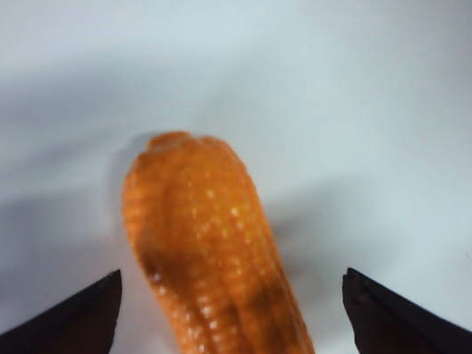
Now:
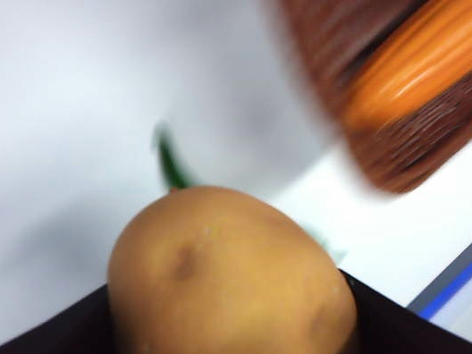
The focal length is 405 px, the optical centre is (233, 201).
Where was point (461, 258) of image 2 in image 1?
out of view
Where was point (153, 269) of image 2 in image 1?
moved
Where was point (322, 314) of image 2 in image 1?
moved
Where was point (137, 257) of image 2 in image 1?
moved
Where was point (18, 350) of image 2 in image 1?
on the gripper
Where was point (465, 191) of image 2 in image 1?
out of view
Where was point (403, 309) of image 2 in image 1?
on the gripper
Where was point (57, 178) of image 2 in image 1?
out of view
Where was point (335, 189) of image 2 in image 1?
out of view
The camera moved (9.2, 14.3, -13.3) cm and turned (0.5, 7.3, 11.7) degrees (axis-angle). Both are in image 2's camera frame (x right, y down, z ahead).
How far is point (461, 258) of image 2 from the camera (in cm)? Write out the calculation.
Match in image 1: out of view, so can't triangulate
Depth by eye ≈ 36.3 cm
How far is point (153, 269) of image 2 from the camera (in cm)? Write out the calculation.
Match in image 1: it moved, so can't triangulate
Depth by eye ≈ 9.6 cm
